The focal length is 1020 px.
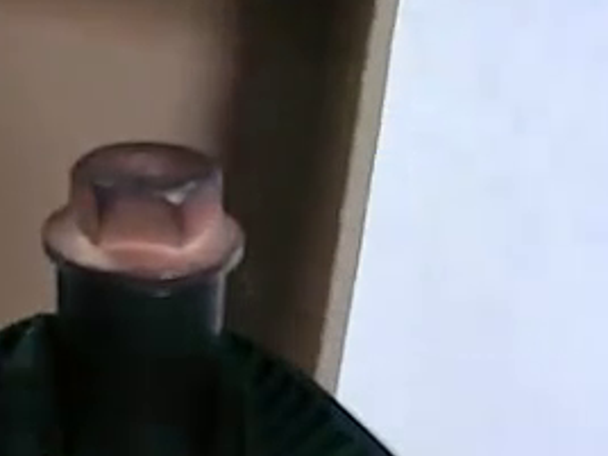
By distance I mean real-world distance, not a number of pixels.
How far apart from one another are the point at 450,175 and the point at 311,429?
0.130 metres

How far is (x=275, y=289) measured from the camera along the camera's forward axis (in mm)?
220

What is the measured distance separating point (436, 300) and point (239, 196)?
1.92 inches

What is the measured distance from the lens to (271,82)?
0.236 m

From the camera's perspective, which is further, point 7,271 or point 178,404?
point 7,271

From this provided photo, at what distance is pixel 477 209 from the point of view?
0.768ft

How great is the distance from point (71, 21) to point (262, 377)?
13.7 centimetres

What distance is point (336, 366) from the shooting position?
0.177 m

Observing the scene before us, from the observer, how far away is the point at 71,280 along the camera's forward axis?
117 millimetres

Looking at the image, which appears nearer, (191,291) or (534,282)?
(191,291)

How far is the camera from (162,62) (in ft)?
0.770

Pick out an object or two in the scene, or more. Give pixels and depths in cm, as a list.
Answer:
- copper bolt (141, 218): 11.4 cm
- black sleeve (141, 411): 12.3 cm

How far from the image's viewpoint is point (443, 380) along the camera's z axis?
22.5 cm

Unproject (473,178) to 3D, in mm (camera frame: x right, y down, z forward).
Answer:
(37, -11, 236)

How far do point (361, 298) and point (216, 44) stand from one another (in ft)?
0.221

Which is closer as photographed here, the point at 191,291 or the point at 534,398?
the point at 191,291

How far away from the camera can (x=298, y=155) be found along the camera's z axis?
23.1 centimetres

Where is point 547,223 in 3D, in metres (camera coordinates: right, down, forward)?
(0.053, -0.001, 0.235)
